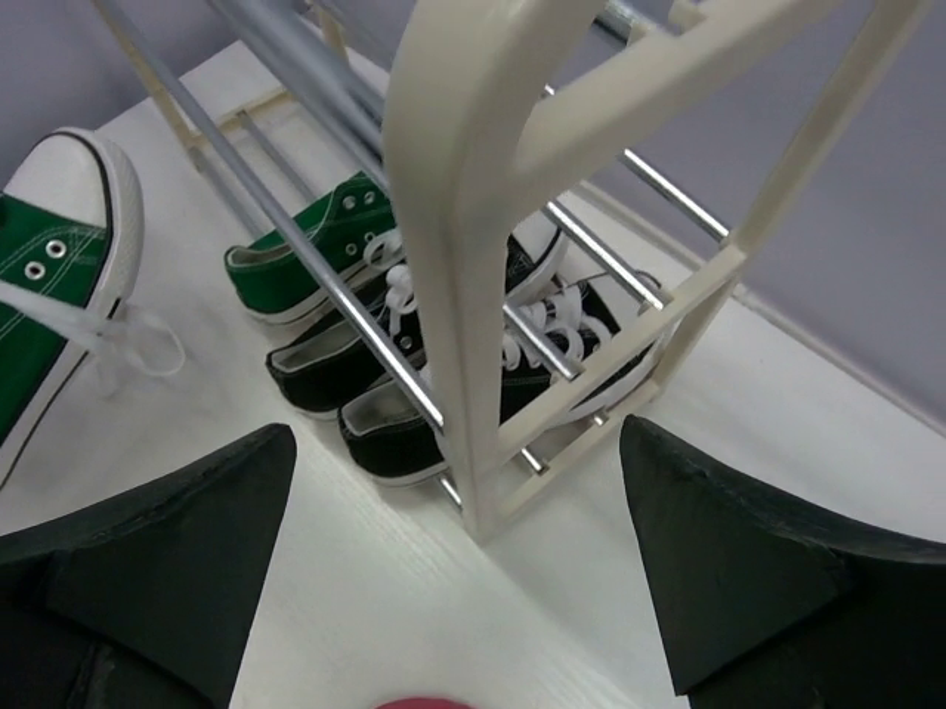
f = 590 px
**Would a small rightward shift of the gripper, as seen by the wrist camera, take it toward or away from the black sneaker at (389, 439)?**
Away from.

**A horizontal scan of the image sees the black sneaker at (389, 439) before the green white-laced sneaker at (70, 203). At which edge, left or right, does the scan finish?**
Left.

